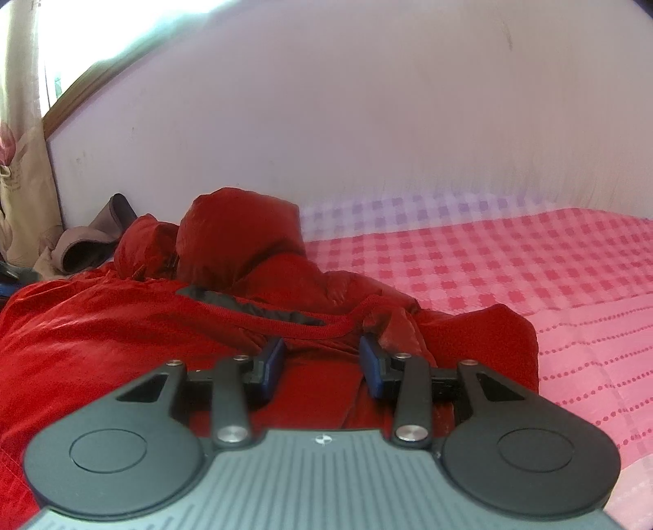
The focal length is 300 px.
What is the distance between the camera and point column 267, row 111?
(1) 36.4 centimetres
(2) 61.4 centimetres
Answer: 1
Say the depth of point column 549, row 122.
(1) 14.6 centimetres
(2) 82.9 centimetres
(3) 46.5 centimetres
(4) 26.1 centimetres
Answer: 4
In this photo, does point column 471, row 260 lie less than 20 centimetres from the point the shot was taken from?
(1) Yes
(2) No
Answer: 2
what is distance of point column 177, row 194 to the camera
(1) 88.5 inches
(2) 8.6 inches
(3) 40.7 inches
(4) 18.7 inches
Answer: 4
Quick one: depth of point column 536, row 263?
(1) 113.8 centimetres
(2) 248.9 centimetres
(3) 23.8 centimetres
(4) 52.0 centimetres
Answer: 3
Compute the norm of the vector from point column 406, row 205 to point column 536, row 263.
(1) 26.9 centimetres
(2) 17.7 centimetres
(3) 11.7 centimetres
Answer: 2
